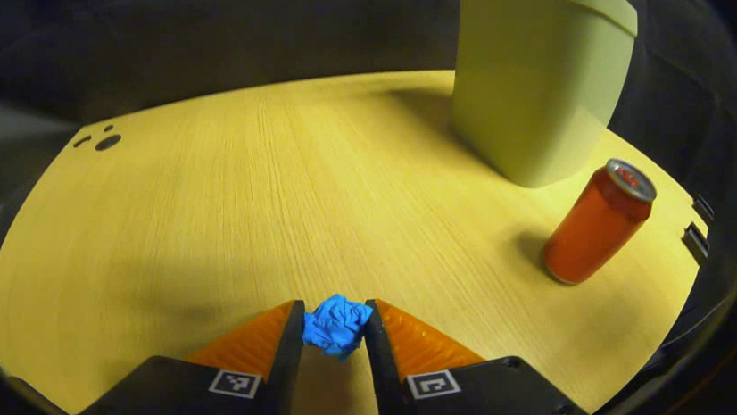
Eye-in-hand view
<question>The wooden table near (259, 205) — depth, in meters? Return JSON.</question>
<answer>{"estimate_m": 0.262}</answer>
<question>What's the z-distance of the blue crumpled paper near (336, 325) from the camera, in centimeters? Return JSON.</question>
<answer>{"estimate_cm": 12.6}</answer>
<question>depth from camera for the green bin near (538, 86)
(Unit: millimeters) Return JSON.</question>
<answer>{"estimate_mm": 225}</answer>
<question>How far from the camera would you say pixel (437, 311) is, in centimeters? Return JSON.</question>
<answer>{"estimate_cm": 19.7}</answer>
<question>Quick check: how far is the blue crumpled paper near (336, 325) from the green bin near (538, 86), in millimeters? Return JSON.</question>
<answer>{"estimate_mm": 288}</answer>
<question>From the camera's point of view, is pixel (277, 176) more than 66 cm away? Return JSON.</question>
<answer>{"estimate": false}</answer>
